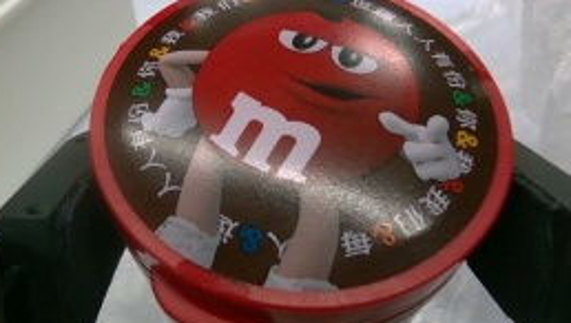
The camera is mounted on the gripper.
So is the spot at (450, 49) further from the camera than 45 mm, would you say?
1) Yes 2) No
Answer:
1
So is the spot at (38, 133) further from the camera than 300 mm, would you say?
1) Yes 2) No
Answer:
2
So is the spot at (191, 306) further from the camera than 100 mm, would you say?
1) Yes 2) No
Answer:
2
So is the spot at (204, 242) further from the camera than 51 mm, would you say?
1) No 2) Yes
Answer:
2
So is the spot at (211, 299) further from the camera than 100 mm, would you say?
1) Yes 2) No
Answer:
2
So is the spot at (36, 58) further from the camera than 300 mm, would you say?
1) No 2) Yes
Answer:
1
